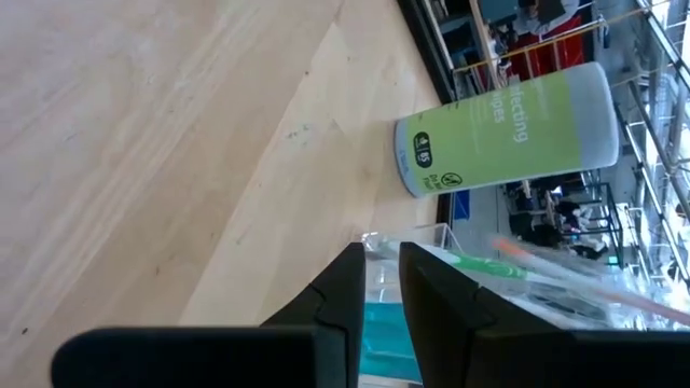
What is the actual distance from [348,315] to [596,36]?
16.911 feet

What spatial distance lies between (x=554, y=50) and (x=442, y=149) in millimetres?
4236

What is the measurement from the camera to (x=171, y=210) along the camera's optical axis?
0.562ft

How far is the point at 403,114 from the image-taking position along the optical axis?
1.518ft

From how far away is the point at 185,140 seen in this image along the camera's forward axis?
0.183 m

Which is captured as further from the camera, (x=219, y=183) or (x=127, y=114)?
(x=219, y=183)

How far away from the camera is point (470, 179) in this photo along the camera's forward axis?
37.8 cm

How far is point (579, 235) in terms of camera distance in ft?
15.739

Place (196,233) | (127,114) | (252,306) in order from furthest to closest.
(252,306), (196,233), (127,114)

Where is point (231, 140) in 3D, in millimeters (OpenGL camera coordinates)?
(-69, 33, -209)

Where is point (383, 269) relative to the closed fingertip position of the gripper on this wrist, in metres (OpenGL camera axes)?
(0.021, -0.045, -0.190)

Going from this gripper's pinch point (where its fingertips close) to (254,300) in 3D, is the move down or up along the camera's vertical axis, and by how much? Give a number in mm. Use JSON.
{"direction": "down", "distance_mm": 43}

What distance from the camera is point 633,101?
14.693ft

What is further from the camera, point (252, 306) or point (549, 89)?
point (549, 89)

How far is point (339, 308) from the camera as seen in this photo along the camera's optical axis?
0.211ft

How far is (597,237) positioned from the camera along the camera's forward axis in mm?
4668

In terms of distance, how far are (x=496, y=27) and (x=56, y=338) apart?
2.398m

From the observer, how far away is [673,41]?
3.865m

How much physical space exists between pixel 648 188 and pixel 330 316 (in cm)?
581.7

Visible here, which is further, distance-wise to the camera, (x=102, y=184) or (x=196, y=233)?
(x=196, y=233)

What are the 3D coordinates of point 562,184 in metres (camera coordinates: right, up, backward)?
(3.095, 0.160, -4.961)

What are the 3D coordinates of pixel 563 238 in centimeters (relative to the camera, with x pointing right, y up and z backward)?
(308.1, -60.8, -491.1)

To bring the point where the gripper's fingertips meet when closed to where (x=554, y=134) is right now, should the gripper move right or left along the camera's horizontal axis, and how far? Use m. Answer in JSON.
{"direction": "right", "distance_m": 0.183}

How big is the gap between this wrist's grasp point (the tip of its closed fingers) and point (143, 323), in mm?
115

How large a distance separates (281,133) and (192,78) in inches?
2.84

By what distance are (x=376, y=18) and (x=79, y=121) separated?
380mm

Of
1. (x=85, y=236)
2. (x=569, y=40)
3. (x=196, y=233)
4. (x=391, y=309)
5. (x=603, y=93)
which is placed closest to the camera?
(x=85, y=236)
